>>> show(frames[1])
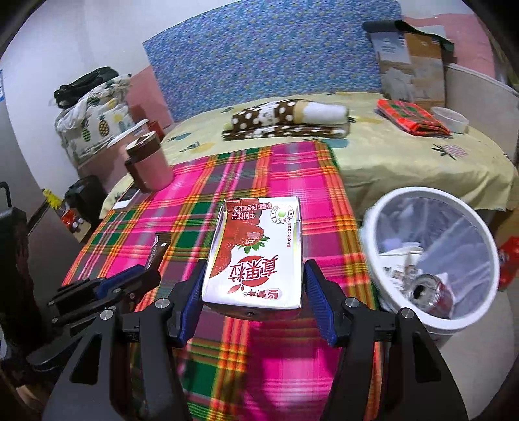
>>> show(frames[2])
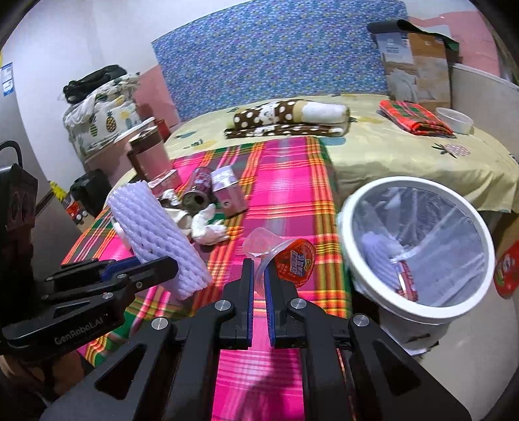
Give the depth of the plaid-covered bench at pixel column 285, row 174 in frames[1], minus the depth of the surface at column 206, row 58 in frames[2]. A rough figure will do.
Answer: -77cm.
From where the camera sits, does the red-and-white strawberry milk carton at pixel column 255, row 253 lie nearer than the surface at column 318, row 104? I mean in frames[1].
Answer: Yes.
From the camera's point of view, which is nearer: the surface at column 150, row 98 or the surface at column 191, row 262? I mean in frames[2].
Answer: The surface at column 191, row 262.
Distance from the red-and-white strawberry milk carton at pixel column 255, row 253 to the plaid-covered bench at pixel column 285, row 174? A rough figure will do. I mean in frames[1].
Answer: 28cm.
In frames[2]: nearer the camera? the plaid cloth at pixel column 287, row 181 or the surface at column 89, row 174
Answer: The plaid cloth at pixel column 287, row 181.
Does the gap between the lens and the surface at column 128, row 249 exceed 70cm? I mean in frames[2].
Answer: No.
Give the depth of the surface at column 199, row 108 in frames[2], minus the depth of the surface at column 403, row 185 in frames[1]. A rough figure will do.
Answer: 96cm.
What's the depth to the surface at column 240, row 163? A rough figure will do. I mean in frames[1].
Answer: 44cm.
